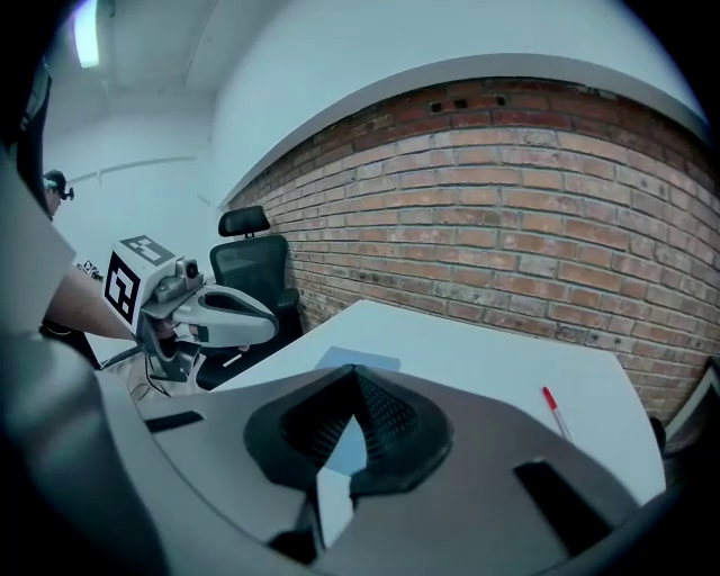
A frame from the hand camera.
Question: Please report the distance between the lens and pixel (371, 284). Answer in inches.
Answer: ~28.2 inches.

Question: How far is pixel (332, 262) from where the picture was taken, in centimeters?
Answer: ~83.2 centimeters.

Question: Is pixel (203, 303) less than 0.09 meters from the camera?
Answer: No.

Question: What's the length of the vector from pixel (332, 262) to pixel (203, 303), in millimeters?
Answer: ~696 millimeters.

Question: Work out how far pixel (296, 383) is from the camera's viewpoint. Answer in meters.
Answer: ~0.082 meters.

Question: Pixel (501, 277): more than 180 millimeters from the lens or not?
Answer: Yes.

